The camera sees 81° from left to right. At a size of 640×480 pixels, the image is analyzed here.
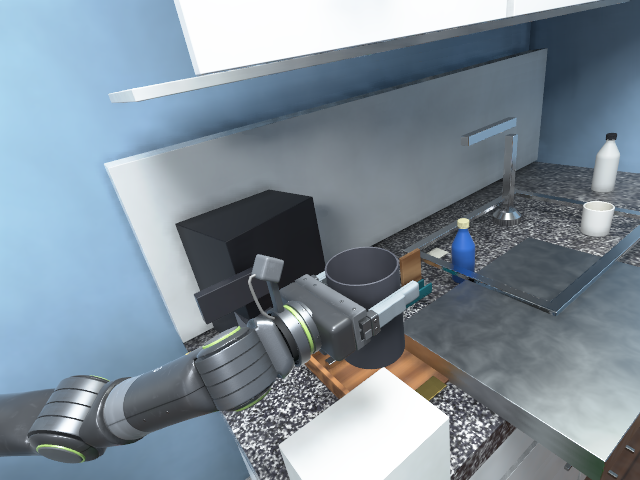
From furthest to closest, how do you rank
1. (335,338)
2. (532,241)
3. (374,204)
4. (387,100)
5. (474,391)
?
(374,204)
(387,100)
(532,241)
(474,391)
(335,338)

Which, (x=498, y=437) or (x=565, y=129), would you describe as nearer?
(x=498, y=437)

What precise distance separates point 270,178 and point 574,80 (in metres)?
1.59

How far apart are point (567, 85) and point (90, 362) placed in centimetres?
225.4

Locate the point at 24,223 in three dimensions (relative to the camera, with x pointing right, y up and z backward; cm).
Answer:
(-71.2, 4.0, -89.6)

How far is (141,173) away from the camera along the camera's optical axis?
897 millimetres

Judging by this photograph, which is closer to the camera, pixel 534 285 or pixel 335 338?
pixel 335 338

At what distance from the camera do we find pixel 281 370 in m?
0.39

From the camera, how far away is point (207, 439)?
4.566ft

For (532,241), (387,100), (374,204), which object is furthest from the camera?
(374,204)

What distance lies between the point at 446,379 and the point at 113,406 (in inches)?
25.92

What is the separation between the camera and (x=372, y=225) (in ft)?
4.57

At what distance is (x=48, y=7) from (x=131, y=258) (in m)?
0.61

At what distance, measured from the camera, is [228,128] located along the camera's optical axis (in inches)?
43.72

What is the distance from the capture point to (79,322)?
1.03m

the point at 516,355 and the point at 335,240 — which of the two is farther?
the point at 335,240

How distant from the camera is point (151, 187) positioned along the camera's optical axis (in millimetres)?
918

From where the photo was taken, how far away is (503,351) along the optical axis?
0.80 metres

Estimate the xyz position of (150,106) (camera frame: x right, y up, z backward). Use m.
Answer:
(-0.446, 0.351, -0.978)

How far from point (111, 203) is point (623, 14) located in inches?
80.43

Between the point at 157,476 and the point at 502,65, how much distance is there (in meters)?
2.08

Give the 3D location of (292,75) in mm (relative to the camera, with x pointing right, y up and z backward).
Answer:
(-87, 522, -1179)

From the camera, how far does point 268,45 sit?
0.44m
